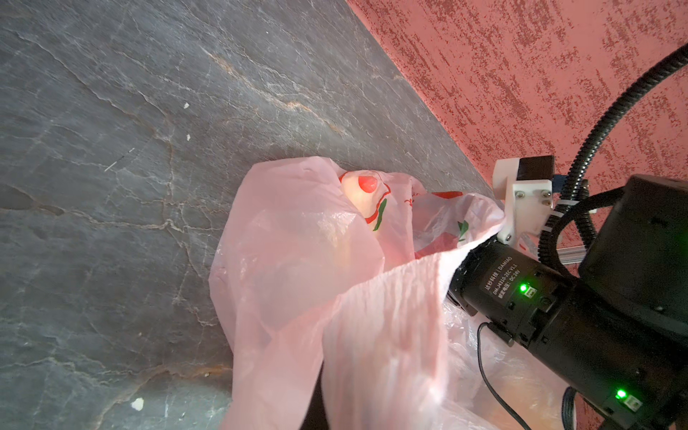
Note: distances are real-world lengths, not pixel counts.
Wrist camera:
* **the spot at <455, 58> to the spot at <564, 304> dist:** 0.457 m.
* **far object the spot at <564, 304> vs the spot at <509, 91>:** The spot at <509, 91>.
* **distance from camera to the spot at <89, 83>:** 0.178 m.
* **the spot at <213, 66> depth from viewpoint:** 0.241 m.
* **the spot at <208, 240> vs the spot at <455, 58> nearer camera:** The spot at <208, 240>.
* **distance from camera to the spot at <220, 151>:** 0.223 m.
